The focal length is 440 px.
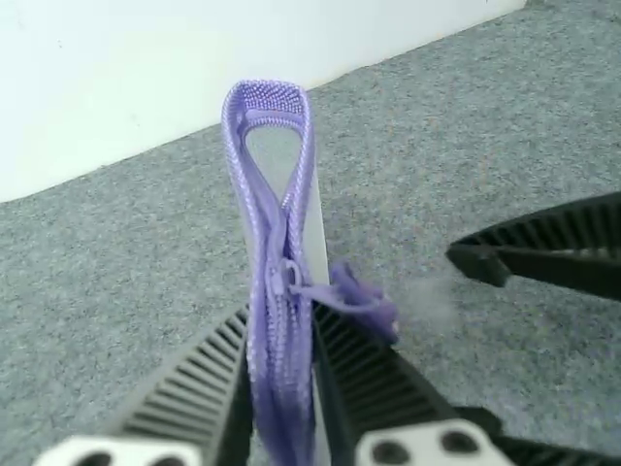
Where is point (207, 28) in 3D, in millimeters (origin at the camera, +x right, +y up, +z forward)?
(-98, 197, 424)

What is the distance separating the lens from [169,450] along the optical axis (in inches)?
2.81

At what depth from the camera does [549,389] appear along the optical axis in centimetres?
28.7

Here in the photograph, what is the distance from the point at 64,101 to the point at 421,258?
35.2cm

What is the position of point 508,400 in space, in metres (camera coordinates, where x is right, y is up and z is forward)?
(0.130, -0.108, 0.285)

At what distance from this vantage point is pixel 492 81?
1.655 feet

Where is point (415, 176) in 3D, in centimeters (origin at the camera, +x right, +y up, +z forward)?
(10.2, 5.5, 41.9)

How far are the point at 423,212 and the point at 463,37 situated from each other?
0.312 meters

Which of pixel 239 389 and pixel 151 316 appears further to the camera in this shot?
pixel 151 316

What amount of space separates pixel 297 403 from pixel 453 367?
0.228 meters

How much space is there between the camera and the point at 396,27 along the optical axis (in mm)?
527

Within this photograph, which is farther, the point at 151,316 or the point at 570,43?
the point at 570,43

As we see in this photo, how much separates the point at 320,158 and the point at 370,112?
9.1 cm

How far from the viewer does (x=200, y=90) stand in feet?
1.516

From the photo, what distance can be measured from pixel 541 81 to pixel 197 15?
0.380 metres

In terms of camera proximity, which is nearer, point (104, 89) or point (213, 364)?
point (213, 364)

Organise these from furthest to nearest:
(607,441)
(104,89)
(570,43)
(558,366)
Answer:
(570,43)
(104,89)
(558,366)
(607,441)

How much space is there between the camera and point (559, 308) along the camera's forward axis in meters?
0.322

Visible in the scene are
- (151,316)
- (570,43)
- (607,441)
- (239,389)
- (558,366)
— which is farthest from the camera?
(570,43)

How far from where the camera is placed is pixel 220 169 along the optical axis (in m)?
0.446

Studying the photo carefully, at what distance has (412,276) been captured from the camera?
0.350 m

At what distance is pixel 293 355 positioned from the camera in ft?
0.352
